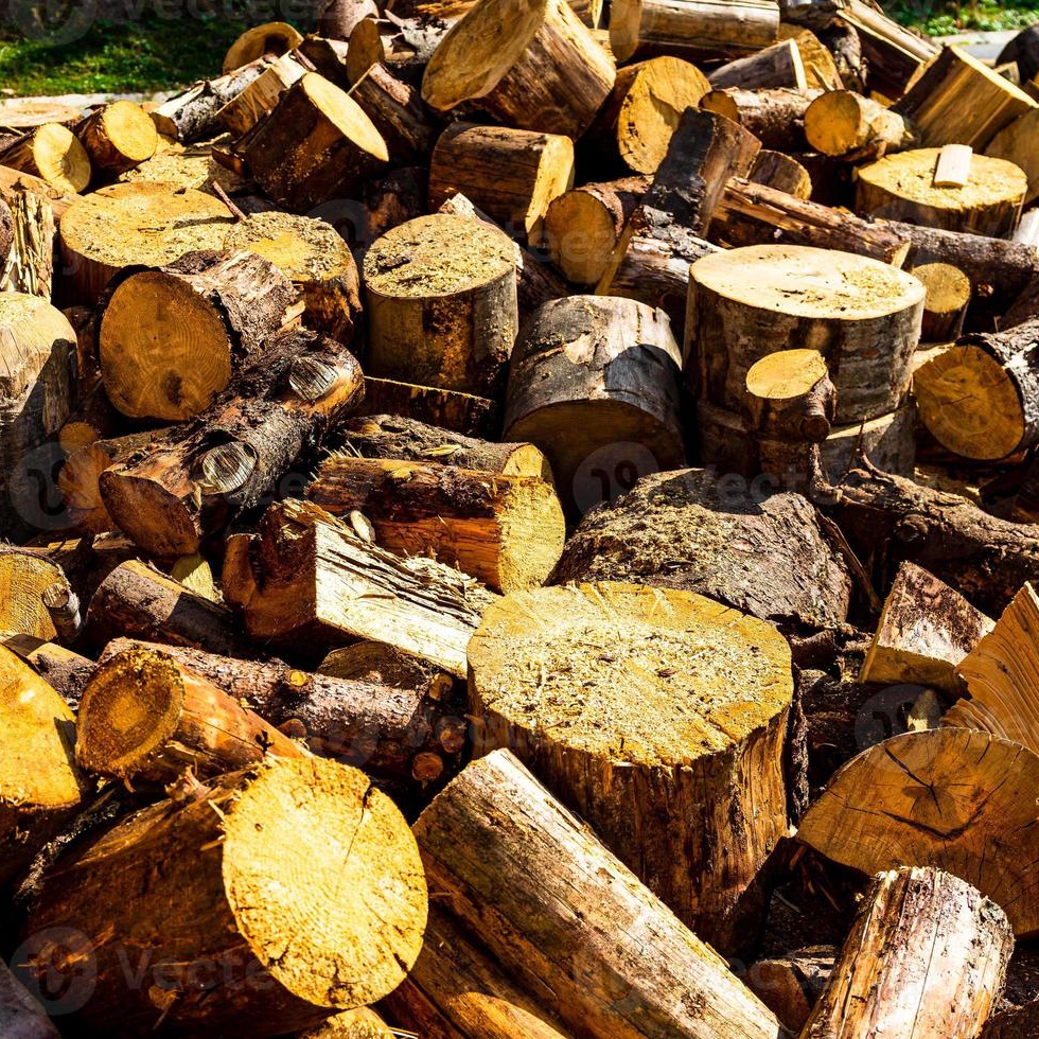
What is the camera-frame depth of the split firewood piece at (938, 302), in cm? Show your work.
Opposite edges: (941, 262), (941, 342)
Real span across the view ≈ 36.6 cm
Span in the image = 342 - 262 = 80 px
Focal length ≈ 1220 px
Depth = focal length × real span / span in the image = 1220 × 36.6 / 80 = 558.1 cm
